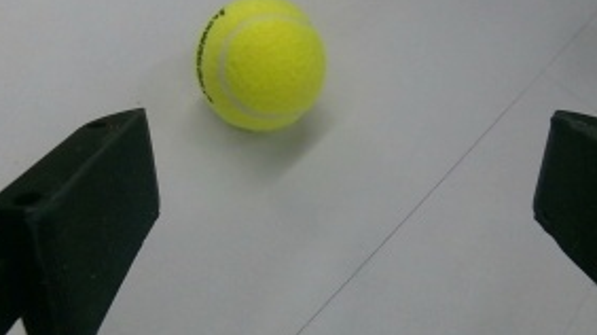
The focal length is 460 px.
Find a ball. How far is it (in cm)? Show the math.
Position in the image: (261, 64)
Edge pixels: (195, 62), (324, 62)
Span in pixels = 324 - 195 = 129 px
True span ~ 6.2 cm
Depth = focal length * true span / span in pixels = 460 * 6.2 / 129 = 22.1 cm
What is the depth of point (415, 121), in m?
0.28
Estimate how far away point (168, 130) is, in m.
0.25
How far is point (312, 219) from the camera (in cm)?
23.2
